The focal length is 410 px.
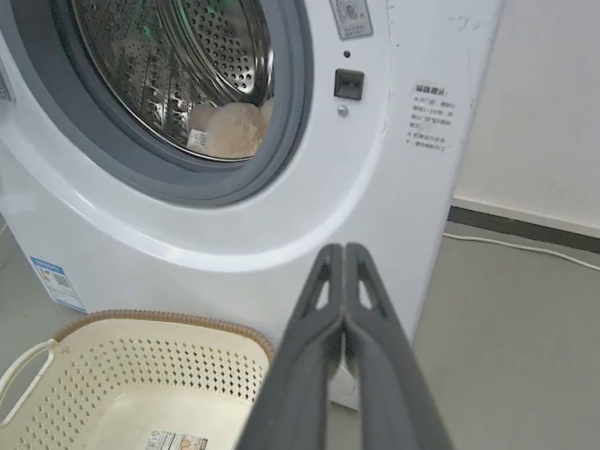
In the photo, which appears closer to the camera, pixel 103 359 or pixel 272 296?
pixel 272 296

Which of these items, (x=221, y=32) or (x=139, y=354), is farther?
(x=221, y=32)

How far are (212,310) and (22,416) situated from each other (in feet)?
0.797

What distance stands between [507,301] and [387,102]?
2.032 ft

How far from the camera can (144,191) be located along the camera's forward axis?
1.618 ft

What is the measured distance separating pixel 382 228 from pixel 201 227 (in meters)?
0.230

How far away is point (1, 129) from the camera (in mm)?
506

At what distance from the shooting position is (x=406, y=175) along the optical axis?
1.044ft

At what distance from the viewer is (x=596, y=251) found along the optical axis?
0.827 m

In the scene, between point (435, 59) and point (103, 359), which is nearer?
point (435, 59)

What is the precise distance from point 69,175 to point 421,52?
0.458 meters

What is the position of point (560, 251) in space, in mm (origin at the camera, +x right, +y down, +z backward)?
(570, 59, -846)

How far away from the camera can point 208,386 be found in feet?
2.014

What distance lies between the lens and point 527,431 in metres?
0.563

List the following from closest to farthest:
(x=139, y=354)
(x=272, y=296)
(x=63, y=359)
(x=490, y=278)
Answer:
(x=272, y=296) < (x=63, y=359) < (x=139, y=354) < (x=490, y=278)

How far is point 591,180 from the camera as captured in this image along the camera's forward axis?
2.500 ft

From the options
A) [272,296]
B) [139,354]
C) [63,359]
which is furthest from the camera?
[139,354]

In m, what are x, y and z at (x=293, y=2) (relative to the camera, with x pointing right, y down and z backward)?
(-0.005, -0.161, -0.296)

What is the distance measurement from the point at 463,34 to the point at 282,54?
5.39 inches

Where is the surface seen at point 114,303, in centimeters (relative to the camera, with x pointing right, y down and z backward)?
(-28.8, 12.2, -64.9)

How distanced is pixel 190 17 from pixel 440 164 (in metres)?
0.522

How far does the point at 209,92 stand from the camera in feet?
2.271

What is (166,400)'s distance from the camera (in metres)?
0.616
